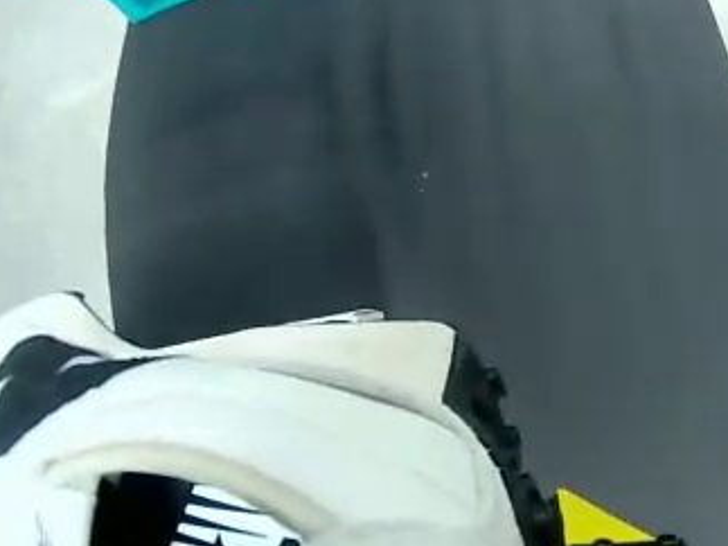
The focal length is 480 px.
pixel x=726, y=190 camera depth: 0.368 m
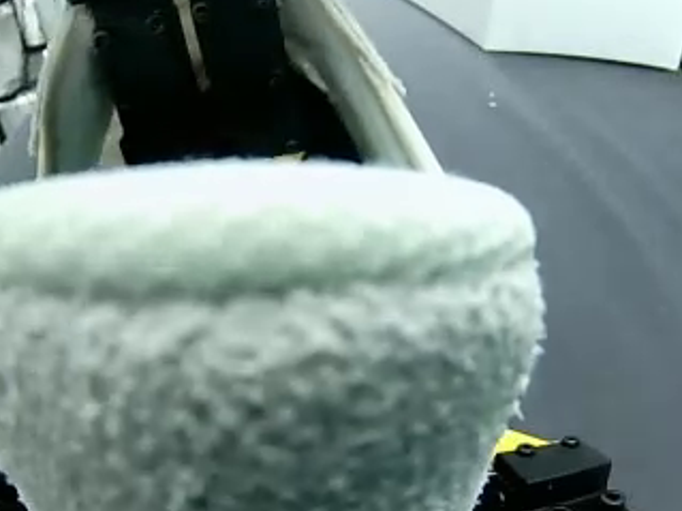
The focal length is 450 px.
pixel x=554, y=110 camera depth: 0.290 m
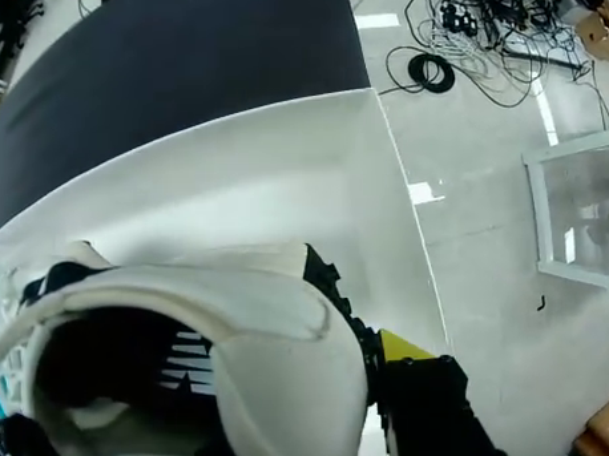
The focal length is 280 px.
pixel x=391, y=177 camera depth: 0.119 m
